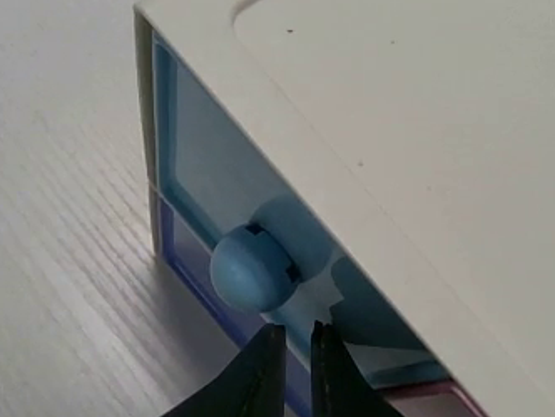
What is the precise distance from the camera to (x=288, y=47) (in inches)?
4.38

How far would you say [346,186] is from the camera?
105mm

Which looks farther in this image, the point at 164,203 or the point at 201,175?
the point at 164,203

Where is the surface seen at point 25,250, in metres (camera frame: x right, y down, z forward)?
(-0.094, 0.016, 0.251)

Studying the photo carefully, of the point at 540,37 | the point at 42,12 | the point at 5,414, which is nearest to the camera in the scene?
the point at 540,37

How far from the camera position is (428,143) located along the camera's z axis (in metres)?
0.110

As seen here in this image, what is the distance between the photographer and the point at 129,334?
9.70 inches

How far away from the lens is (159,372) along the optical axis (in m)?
0.244

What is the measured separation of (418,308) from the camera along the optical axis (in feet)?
0.328

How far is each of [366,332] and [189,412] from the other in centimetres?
4.0

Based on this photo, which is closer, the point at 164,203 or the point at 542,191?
the point at 542,191

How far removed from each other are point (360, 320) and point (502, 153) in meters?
0.039

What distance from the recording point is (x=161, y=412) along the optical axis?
0.305 feet

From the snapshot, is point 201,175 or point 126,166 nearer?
point 201,175

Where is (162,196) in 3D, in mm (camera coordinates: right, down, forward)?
(-31, -3, 181)

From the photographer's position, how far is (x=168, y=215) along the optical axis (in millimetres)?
197

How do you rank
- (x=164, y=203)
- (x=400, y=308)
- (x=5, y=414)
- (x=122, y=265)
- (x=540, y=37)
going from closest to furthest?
1. (x=400, y=308)
2. (x=540, y=37)
3. (x=164, y=203)
4. (x=5, y=414)
5. (x=122, y=265)

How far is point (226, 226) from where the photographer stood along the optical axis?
154 mm

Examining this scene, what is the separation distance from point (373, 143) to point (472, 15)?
0.034 metres

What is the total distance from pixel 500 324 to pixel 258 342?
0.176ft

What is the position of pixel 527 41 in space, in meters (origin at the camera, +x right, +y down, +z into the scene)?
(0.046, -0.031, 0.121)

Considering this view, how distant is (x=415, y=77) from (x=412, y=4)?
0.015 meters
